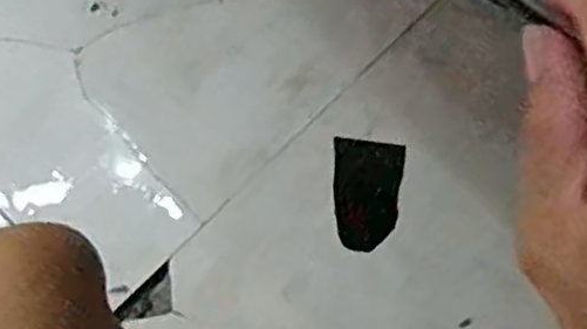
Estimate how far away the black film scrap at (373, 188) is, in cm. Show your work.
Edge pixels: (370, 140), (358, 254)
Real span ≈ 10.5 cm
Span in pixels = sqrt((370 - 358)^2 + (254 - 140)^2) = 115 px
Focal length ≈ 810 px
Distance = focal length * real span / span in pixels = 810 * 10.5 / 115 = 74.0 cm
